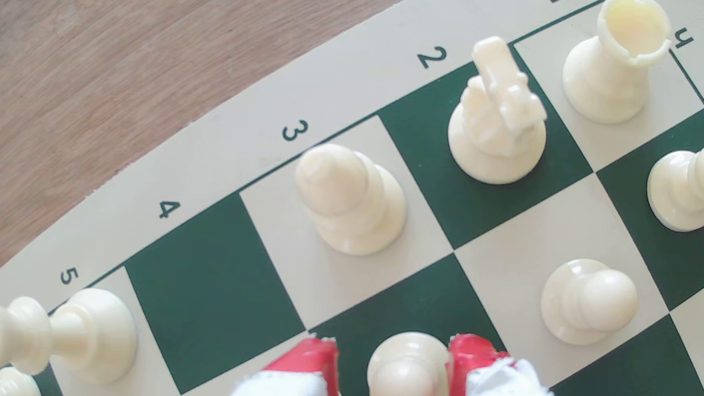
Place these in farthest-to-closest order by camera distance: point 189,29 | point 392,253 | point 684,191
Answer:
point 189,29
point 392,253
point 684,191

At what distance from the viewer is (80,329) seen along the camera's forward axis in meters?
0.132

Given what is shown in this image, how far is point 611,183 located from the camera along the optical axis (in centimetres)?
13.3

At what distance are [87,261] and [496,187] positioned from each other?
0.354 ft

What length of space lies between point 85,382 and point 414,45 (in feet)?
0.408

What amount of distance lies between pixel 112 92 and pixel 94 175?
0.080 ft

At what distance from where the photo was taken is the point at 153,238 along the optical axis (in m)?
0.151

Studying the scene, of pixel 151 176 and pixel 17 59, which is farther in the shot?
pixel 17 59

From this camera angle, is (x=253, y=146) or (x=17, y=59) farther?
(x=17, y=59)

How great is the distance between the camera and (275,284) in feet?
0.469

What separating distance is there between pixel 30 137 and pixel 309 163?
115 millimetres

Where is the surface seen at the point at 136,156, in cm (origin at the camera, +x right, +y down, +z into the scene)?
(-5.8, -1.2, 15.8)

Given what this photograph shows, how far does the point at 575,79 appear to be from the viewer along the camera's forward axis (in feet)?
0.438

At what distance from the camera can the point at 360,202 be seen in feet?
0.372

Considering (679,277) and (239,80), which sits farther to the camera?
(239,80)

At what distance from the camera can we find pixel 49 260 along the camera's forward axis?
157 millimetres

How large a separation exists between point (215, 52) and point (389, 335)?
0.087 metres

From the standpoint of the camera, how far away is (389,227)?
135 millimetres

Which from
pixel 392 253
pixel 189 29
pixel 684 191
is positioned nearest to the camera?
pixel 684 191

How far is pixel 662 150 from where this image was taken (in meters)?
0.132

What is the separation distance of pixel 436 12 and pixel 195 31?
6.6cm

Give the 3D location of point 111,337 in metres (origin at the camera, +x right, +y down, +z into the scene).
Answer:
(-0.060, 0.033, 0.139)

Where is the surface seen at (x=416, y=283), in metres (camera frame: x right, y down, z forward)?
(0.014, 0.019, 0.137)
